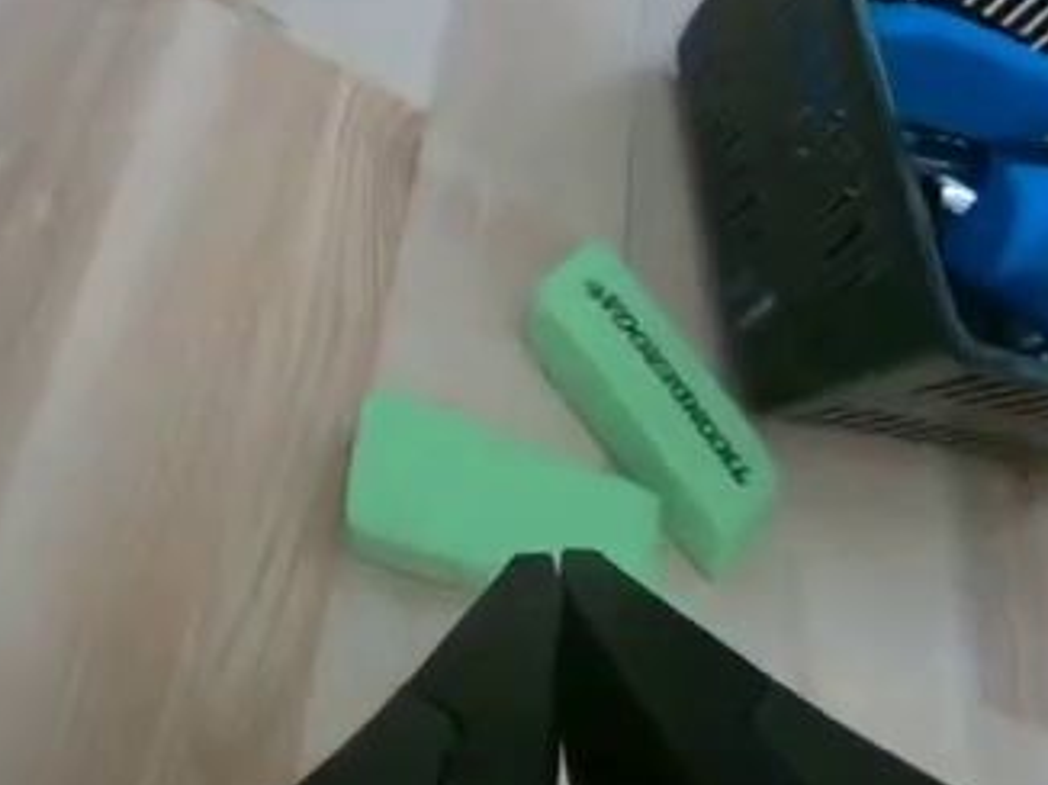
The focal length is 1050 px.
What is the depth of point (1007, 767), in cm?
20.5
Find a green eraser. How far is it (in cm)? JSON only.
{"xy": [631, 374], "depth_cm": 17.5}
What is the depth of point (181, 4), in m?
0.165
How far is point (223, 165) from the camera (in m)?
0.159
